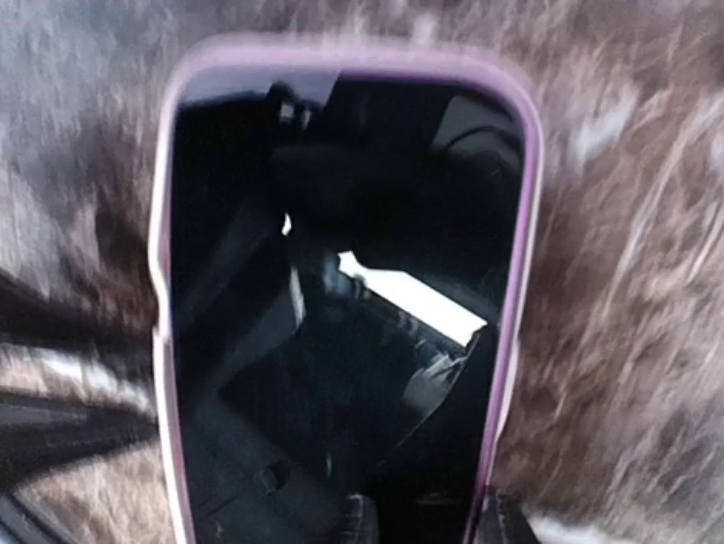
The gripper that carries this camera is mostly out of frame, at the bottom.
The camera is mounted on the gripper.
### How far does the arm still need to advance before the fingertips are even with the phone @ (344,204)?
32 millimetres more.

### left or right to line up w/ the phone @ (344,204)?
Left, judging by the image.

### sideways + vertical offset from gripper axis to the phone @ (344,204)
The gripper should go 16 millimetres left and 52 millimetres up.

